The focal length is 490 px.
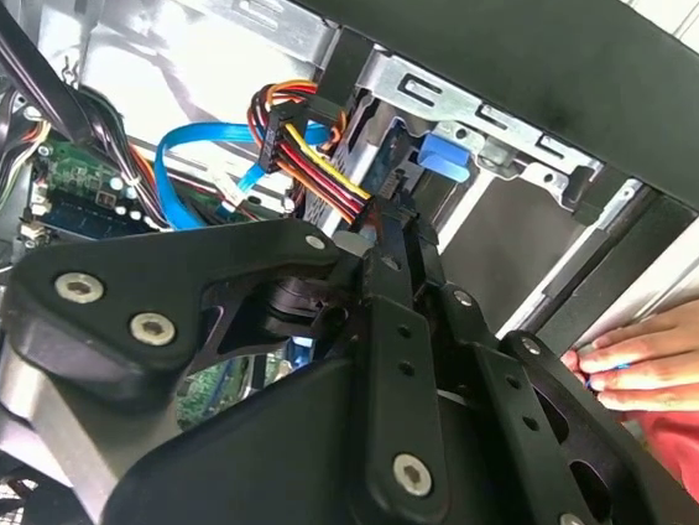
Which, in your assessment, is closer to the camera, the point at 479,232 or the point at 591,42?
the point at 591,42

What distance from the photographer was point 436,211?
178 millimetres

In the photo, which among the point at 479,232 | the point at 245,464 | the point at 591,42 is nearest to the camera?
the point at 245,464

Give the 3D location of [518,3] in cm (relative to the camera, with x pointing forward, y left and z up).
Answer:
(12.0, -4.2, 6.5)

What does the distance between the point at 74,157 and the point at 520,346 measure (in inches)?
11.44

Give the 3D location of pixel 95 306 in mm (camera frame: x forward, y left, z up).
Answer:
(73, 37, -6)

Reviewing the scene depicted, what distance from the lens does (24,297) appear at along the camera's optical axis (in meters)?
0.069

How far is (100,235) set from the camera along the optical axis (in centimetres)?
30.4

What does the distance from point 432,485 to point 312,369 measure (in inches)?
1.16

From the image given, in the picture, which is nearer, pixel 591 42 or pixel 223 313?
pixel 223 313

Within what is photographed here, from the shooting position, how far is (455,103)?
0.139m

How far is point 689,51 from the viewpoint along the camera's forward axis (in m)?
0.129

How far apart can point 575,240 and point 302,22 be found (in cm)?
11.8

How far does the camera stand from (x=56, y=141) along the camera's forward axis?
297 millimetres

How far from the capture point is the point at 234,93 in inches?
11.88

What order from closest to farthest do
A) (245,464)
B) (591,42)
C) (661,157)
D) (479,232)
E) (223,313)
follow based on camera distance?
(245,464) < (223,313) < (591,42) < (661,157) < (479,232)

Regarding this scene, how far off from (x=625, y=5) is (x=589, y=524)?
0.397ft

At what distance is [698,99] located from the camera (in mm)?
136

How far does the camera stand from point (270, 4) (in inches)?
4.76

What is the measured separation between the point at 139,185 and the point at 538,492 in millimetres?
238

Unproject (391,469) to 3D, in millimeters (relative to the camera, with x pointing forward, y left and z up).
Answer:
(65, -6, -27)

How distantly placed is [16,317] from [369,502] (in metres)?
0.055

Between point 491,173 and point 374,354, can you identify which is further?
point 491,173
